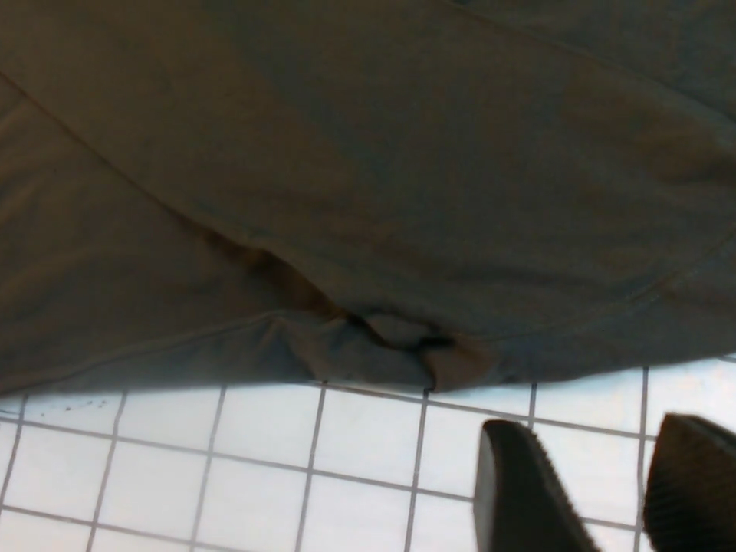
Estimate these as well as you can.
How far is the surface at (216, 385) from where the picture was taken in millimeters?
336 mm

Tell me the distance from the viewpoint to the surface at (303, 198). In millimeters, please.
352 mm

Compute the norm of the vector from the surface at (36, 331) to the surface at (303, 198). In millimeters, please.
151 mm

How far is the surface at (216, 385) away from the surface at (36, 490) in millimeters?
99 mm

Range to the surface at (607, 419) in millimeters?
321 mm

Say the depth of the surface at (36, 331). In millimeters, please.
345 mm

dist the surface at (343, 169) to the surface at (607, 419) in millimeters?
173 mm

